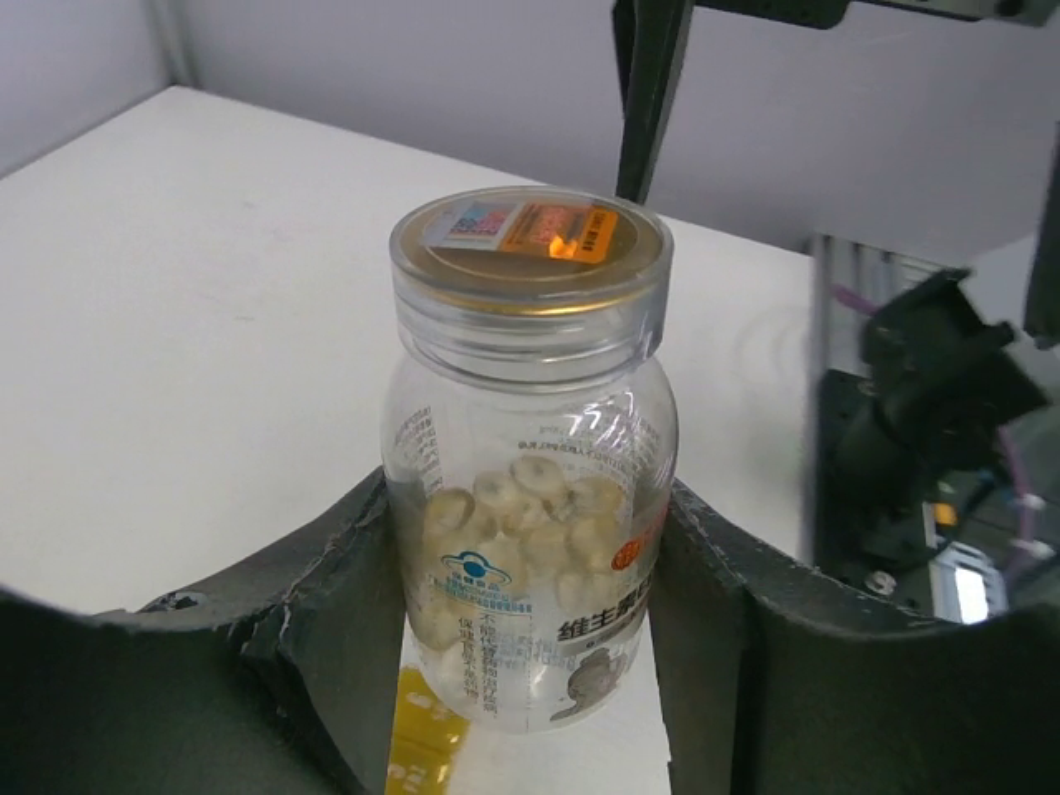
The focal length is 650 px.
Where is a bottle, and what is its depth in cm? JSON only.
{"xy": [532, 414], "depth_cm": 8.9}
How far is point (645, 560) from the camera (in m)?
0.11
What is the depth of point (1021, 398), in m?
0.32
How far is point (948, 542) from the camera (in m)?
0.41
